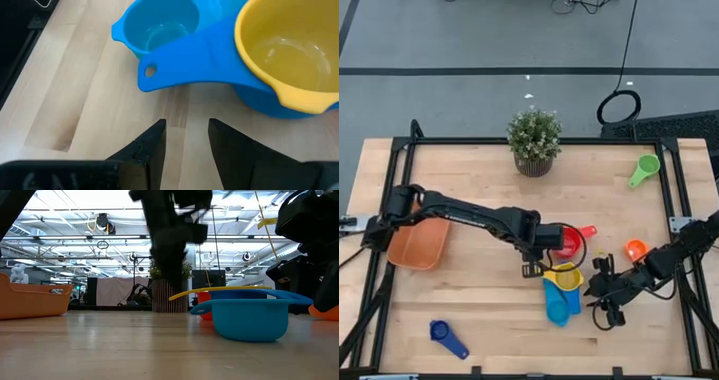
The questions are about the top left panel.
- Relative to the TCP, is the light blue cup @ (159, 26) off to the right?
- No
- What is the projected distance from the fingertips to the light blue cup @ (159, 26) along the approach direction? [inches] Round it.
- The light blue cup @ (159, 26): 3 inches.
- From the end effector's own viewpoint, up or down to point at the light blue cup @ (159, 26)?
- Nudge it up.
